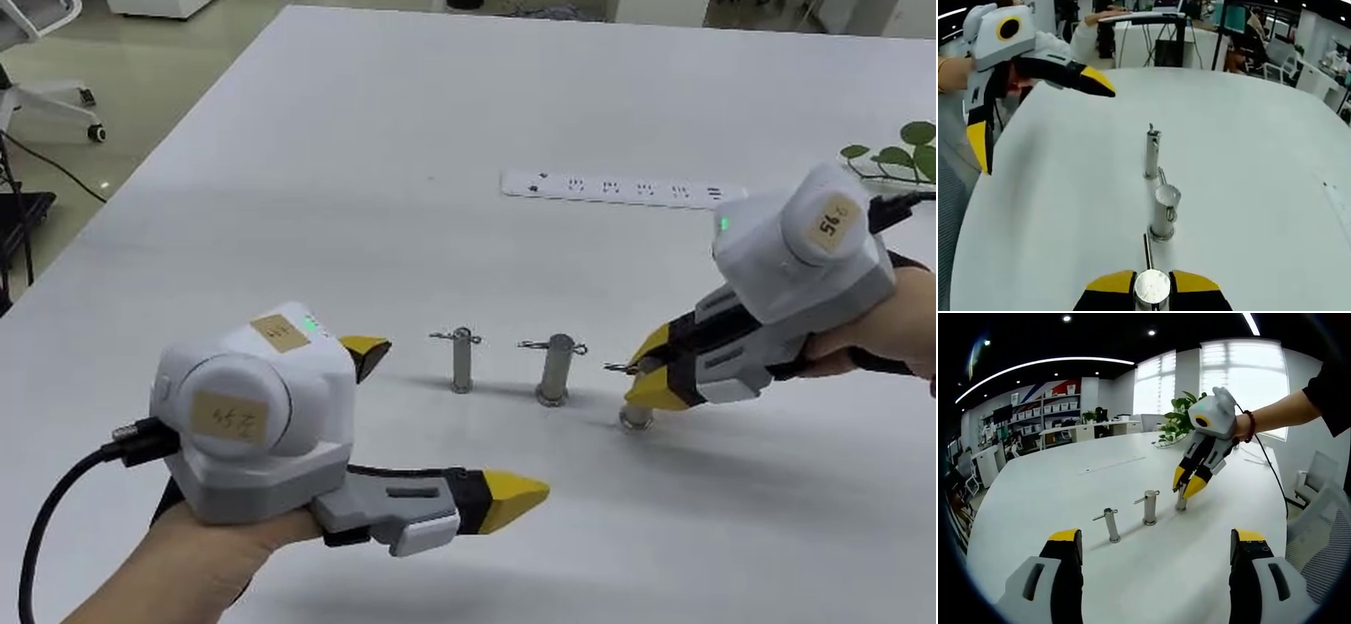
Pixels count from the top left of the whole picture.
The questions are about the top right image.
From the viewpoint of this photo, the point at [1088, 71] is 200 millimeters away.
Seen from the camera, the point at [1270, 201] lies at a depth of 209 millimeters.
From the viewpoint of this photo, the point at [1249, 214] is 195 millimeters away.
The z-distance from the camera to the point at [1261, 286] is 133 millimeters.
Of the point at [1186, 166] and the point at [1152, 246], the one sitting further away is the point at [1186, 166].
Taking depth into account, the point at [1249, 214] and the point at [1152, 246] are 119 millimeters apart.
